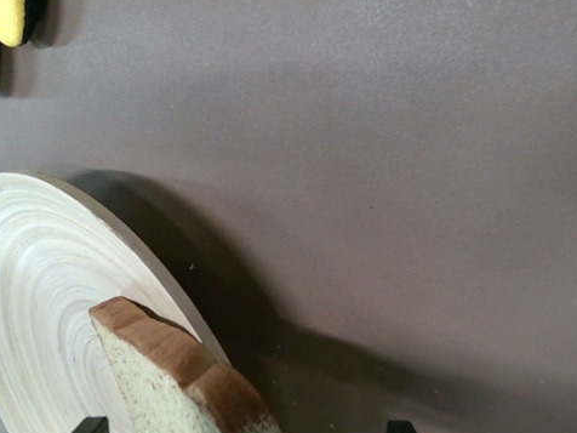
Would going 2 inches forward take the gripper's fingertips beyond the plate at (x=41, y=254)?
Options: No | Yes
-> No
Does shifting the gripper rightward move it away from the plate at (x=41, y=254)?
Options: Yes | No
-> Yes
